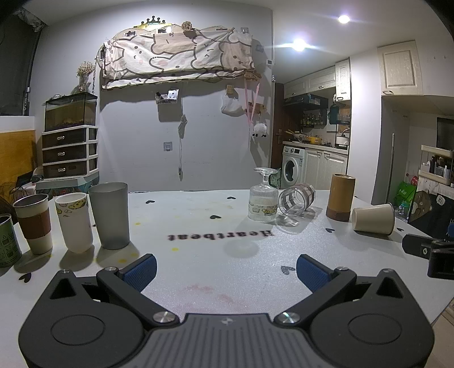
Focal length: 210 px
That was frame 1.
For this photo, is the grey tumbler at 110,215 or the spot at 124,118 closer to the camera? the grey tumbler at 110,215
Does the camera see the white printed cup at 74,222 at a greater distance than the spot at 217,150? no
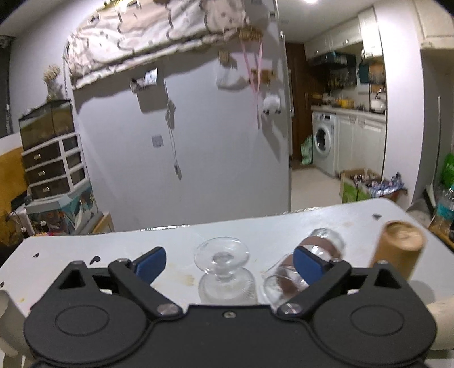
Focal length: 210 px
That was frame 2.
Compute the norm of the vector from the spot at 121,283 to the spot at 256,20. 43.6 inches
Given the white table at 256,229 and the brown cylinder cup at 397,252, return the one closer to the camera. the brown cylinder cup
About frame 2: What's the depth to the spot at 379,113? 56.7 inches
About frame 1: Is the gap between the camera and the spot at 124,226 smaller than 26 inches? yes
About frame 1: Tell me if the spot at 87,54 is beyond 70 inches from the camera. no
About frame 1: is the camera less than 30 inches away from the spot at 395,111 no
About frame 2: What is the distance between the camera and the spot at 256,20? 28.8 inches
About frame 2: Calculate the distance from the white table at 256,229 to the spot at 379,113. 71.3 inches
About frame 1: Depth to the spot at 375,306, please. 2.1 inches
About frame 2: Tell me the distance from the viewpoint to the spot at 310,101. 109.5 inches
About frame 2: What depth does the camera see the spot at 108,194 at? 41.6 inches
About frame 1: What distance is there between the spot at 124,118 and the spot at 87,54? 23.5 inches
